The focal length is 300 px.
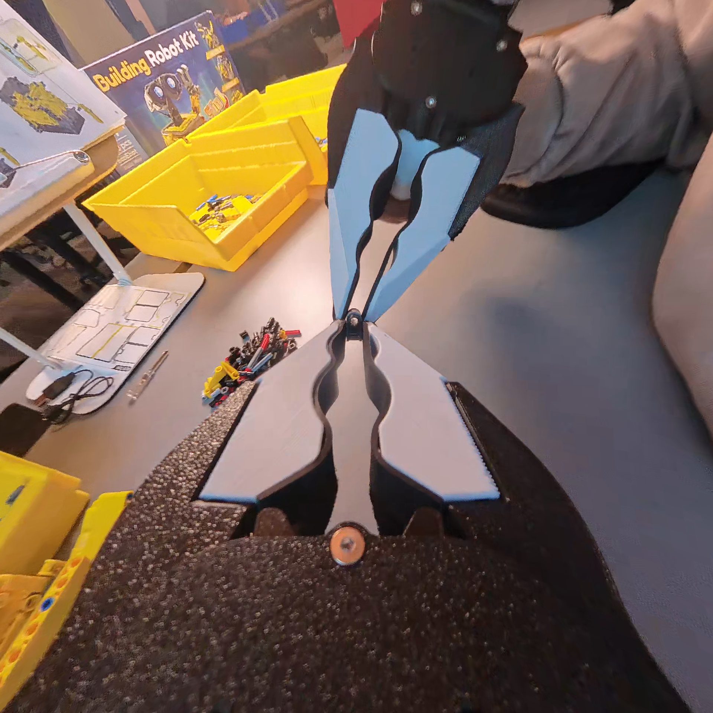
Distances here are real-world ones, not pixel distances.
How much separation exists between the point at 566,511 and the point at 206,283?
0.457m

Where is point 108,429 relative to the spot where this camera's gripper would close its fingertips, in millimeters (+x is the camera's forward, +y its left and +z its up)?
(147, 249, -88)

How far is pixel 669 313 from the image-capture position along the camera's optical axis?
0.184m

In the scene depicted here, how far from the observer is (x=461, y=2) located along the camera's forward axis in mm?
140

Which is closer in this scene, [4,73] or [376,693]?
[376,693]

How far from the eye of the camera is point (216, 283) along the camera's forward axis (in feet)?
1.346

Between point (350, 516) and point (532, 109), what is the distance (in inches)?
12.28

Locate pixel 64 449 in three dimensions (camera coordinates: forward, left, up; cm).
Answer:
(30.2, 29.5, -9.4)

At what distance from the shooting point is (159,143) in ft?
1.748

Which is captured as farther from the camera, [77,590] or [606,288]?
[606,288]

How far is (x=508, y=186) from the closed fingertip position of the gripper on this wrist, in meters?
0.285

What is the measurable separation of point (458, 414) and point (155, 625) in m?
0.075

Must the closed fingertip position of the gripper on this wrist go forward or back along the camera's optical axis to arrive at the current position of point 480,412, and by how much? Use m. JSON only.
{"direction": "back", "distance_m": 0.067}

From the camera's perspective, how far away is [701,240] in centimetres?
16.6

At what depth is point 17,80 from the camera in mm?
284

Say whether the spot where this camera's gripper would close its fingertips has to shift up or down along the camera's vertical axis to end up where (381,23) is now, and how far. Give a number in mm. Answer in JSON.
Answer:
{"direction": "up", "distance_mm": 142}

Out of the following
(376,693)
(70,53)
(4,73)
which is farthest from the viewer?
(70,53)

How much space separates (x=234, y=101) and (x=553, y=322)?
73.2 centimetres

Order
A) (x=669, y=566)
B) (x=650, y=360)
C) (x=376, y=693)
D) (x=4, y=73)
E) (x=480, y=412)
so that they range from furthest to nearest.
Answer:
(x=4, y=73), (x=650, y=360), (x=669, y=566), (x=480, y=412), (x=376, y=693)

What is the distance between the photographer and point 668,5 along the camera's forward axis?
221mm

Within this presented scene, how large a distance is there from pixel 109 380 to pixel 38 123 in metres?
0.260

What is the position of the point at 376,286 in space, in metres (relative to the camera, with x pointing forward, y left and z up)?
(0.149, -0.010, 0.035)

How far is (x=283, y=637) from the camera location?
0.042 meters

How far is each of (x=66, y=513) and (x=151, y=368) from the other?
0.147 m

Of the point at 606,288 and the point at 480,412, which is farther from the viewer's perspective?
the point at 606,288

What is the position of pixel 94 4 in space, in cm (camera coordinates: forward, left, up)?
(45.0, 39.4, 53.0)

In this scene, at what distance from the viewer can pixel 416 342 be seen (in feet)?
0.837
